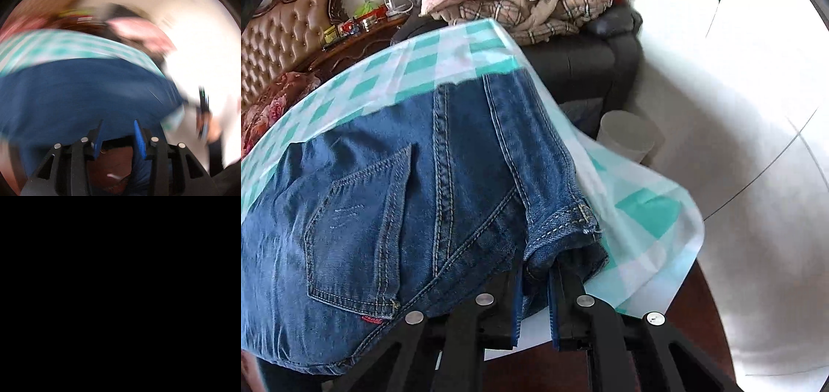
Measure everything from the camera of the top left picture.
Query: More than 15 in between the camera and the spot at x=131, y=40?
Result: Yep
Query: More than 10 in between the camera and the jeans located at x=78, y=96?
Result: Nope
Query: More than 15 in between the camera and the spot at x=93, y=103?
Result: Nope
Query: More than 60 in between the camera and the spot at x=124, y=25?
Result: Nope
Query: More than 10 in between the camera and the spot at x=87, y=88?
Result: Nope
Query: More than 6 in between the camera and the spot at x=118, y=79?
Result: Yep
